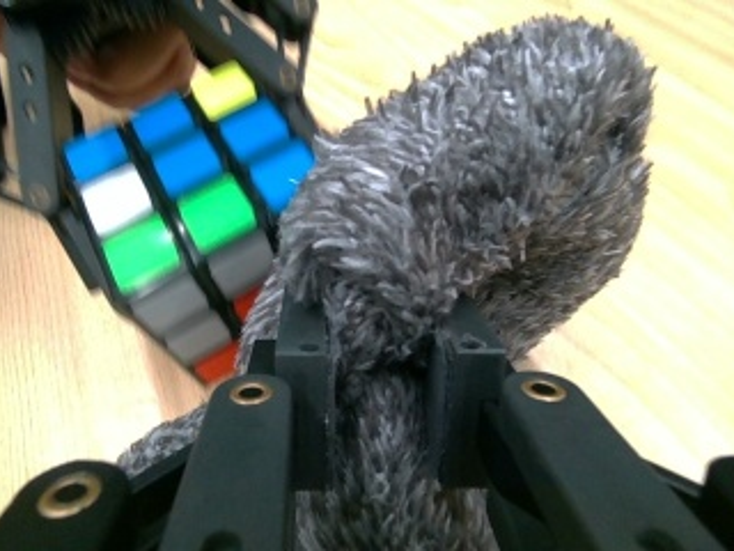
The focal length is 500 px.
From the camera, how far is the cube @ (186,203)? Report lengths in mm.
116
Looking at this photo, would you say the point at (572,106) is nearer to the camera than the point at (5,386)? Write 1 for yes and 0 for no.
1
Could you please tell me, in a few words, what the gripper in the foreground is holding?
A grey fuzzy object
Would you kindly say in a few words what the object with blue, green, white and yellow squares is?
A puzzle cube
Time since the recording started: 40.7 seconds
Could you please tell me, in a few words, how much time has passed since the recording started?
40.7 seconds
What's the camera's distance to the point at (572,352)? Report lengths in mm.
195
Could you estimate how far the grey fuzzy cloth @ (482,196) is from the camera? Report lengths in mm.
84
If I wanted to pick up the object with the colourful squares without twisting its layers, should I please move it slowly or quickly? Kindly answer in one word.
Slowly
